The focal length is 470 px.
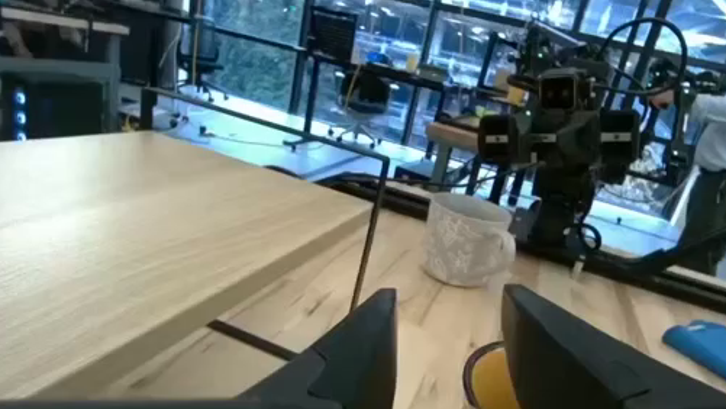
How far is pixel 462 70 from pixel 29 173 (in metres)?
4.148

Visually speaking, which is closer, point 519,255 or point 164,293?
point 164,293

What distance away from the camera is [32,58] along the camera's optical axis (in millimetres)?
3260

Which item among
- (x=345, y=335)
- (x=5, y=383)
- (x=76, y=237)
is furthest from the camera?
(x=76, y=237)

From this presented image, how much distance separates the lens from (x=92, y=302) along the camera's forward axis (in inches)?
6.68

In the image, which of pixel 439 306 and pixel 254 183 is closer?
pixel 254 183

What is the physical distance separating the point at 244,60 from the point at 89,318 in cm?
498.7

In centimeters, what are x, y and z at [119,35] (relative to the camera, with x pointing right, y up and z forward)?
(-181.9, 126.4, 373.8)

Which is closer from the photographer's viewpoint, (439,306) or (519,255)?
(439,306)

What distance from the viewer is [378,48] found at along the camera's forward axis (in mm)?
4323

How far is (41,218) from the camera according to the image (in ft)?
0.726

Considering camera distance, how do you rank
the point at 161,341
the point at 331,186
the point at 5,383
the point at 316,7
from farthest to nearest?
the point at 316,7
the point at 331,186
the point at 161,341
the point at 5,383

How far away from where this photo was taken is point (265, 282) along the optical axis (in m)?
0.216

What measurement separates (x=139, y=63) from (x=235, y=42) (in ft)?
3.026

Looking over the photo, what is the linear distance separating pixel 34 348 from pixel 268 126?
450.5 cm

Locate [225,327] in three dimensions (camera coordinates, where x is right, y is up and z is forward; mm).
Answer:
(-120, -108, 418)

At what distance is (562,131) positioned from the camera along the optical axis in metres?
0.553

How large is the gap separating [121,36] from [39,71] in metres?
0.715

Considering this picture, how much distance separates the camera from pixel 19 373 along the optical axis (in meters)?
0.135

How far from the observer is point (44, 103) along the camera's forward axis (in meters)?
3.193

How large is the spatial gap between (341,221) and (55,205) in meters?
0.143

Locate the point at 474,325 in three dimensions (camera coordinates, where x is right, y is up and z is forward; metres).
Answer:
(0.122, -0.132, 0.499)

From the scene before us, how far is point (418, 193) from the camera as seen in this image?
916 millimetres
